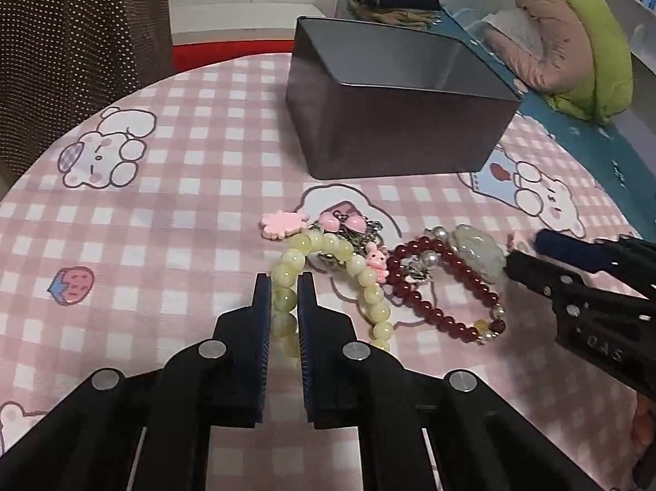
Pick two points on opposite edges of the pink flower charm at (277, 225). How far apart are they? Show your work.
Physical span: about 2.6 cm
Edges: (261, 229), (307, 219)
Apparent span = sqrt((307 - 261)^2 + (229 - 219)^2) = 47 px
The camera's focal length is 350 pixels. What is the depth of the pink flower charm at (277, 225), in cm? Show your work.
Depth = focal length * physical span / apparent span = 350 * 2.6 / 47 = 19.4 cm
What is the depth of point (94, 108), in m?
0.617
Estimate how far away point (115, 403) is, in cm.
5.4
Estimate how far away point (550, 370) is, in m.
0.140
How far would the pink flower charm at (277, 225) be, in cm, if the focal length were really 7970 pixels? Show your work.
Depth = focal length * physical span / apparent span = 7970 * 2.6 / 47 = 440.9 cm
